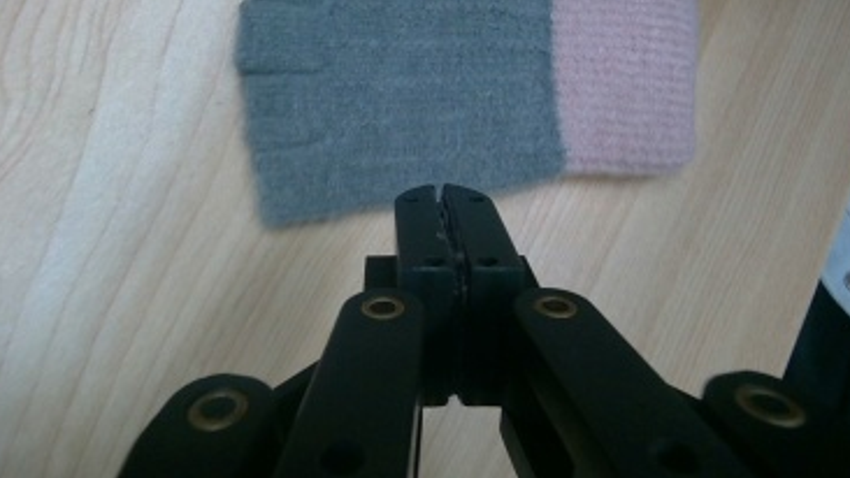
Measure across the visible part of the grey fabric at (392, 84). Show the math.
Real size ≈ 9.8 cm
Endpoints: (244, 94), (548, 75)
Size in pixels = √((548 − 244)² + (94 − 75)²) = 305 px
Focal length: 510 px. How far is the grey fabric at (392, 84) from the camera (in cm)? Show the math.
Depth = focal length × real size ÷ size in pixels = 510 × 9.8 ÷ 305 = 16.4 cm
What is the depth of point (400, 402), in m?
0.06
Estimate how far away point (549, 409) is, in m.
0.07
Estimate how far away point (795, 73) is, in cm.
19.7
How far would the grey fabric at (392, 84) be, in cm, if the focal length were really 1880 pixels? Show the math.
Depth = focal length × real size ÷ size in pixels = 1880 × 9.8 ÷ 305 = 60.4 cm
